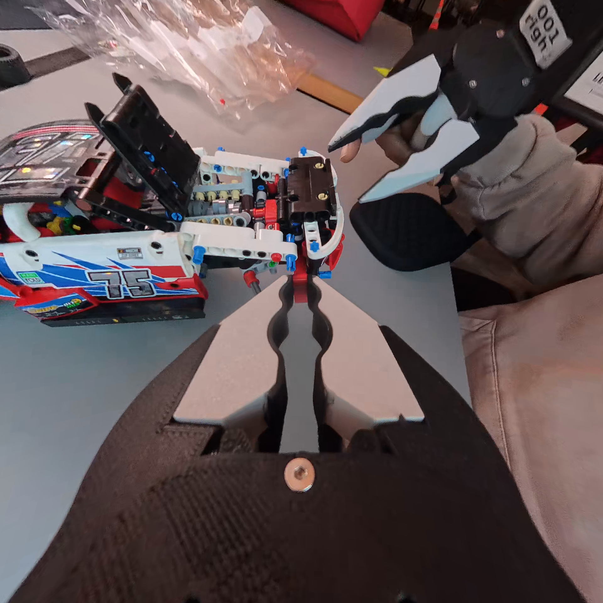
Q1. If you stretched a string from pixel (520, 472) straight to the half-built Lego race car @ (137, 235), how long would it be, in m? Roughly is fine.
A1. Approx. 0.32 metres.

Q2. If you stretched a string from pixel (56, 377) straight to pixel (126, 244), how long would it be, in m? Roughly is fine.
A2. Approx. 0.12 metres.

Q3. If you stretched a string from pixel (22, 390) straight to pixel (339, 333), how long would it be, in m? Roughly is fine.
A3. Approx. 0.21 metres.

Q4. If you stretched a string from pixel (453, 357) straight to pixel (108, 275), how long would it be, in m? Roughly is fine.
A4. Approx. 0.32 metres.

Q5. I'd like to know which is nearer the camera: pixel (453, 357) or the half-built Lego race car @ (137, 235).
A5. The half-built Lego race car @ (137, 235).

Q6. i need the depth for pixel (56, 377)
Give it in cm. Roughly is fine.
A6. Approx. 17 centimetres.

